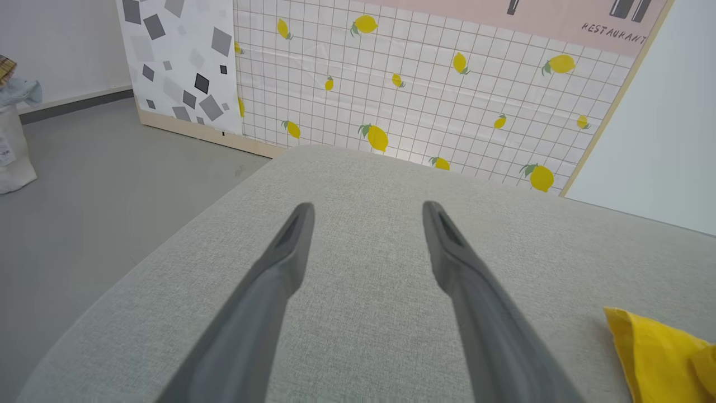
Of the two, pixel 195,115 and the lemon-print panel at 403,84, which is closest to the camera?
the lemon-print panel at 403,84
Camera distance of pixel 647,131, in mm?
917 millimetres
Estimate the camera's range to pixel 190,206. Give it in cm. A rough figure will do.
91 centimetres
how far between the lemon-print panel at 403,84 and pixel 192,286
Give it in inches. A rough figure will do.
33 inches
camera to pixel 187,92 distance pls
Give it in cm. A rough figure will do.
111 centimetres
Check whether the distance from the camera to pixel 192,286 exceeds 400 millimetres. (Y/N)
N
